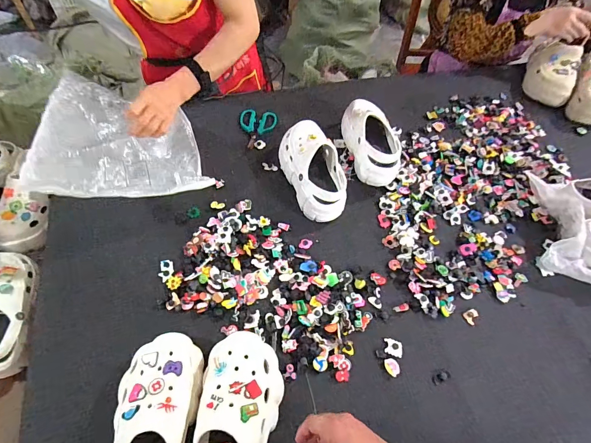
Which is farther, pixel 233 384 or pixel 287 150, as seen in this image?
pixel 287 150

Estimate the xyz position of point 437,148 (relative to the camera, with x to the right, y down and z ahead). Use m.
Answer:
(0.360, -0.186, 0.872)

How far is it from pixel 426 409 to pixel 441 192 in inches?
18.13

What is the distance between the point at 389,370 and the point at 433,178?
0.463 meters

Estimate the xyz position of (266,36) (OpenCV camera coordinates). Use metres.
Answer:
(-0.204, -1.303, 2.412)

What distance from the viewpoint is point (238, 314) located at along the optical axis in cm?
62.8

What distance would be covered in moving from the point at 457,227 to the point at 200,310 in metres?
0.573

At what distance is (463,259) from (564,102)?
0.659 metres

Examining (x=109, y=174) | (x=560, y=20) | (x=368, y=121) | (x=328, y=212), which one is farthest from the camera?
(x=560, y=20)

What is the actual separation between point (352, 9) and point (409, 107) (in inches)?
45.77

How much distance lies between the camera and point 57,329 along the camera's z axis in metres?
0.589

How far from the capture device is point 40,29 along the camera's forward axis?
2.125m

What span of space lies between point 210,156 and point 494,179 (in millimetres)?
694

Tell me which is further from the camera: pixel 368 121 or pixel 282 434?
pixel 368 121

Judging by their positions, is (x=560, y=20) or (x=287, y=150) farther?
(x=560, y=20)

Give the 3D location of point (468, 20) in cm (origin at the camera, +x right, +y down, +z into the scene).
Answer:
(52.3, -60.8, 103.8)

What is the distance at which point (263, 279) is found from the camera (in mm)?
670

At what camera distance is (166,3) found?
0.633m

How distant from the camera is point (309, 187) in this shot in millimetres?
704

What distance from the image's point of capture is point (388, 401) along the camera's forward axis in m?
0.581

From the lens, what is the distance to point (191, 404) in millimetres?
507

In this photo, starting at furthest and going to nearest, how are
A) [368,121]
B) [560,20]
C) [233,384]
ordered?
[560,20] → [368,121] → [233,384]

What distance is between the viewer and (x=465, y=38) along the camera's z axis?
104.2 cm
